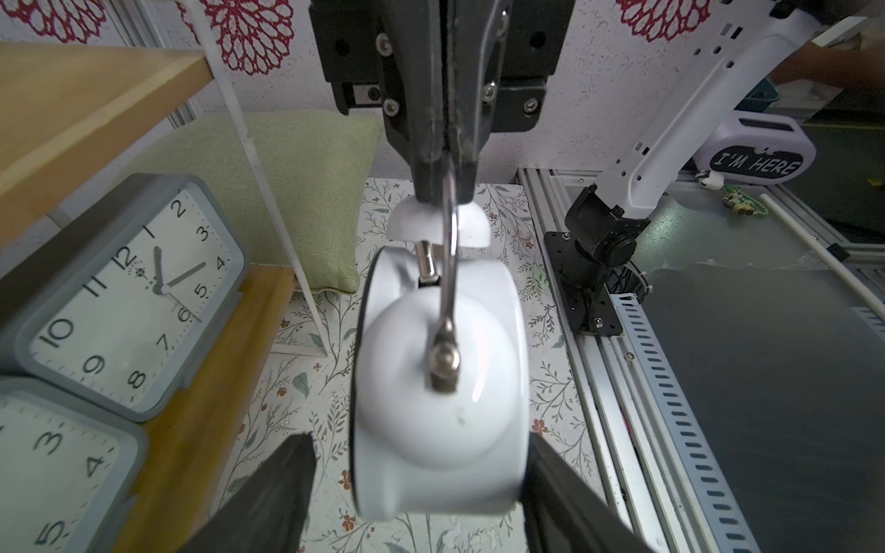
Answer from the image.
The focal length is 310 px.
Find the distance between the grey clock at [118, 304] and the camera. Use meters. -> approximately 0.182 meters
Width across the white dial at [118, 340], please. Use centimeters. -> approximately 7.6 centimeters
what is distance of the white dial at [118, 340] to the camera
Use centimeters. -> approximately 18.0 centimeters
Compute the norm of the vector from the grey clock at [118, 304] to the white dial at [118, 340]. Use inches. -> approximately 0.8 inches
